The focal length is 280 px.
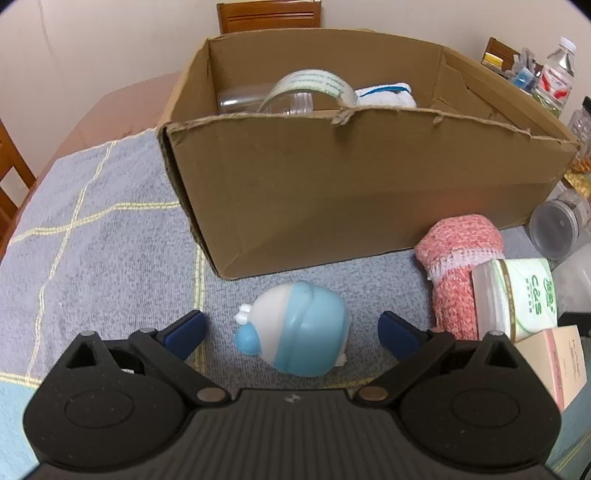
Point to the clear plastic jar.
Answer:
(258, 101)

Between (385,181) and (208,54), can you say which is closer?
(385,181)

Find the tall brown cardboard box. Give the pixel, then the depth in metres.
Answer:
(369,192), 0.119 metres

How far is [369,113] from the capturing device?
8.5cm

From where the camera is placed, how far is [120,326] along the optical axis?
144 millimetres

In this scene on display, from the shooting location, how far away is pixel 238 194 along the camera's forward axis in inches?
4.31

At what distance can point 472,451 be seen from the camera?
0.034 m

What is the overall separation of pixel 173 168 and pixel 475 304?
0.152 meters

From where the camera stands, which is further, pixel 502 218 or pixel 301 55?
pixel 301 55

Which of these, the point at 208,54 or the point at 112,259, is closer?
the point at 112,259

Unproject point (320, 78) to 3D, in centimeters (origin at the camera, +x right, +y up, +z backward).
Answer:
(2.0, 12.2, -17.0)

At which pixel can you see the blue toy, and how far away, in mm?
(295, 328), 109 mm

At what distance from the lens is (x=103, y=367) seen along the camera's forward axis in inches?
2.34

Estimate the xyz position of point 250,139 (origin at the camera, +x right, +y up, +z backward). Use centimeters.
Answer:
(-1.4, 3.7, -8.9)

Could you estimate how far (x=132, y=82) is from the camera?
842mm

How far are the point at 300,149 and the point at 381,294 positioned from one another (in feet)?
0.343

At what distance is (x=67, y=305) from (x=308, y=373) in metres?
0.177

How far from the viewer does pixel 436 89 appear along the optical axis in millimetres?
282

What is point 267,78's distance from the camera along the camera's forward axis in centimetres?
25.2

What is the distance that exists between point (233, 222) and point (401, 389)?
0.097 m
